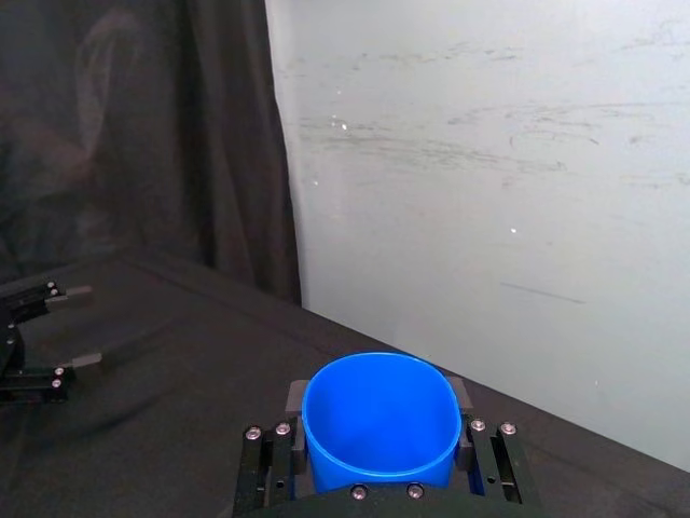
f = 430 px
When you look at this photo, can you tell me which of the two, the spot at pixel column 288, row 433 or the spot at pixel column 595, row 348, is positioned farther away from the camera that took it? The spot at pixel column 595, row 348
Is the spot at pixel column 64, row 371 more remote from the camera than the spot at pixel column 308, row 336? Nope
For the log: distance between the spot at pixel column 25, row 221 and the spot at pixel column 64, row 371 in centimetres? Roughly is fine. About 51 cm
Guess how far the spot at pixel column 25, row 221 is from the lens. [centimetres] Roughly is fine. About 66 cm
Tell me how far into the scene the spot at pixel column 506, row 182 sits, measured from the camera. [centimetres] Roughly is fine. About 60 cm
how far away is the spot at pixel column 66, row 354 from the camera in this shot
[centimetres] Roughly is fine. About 47 cm
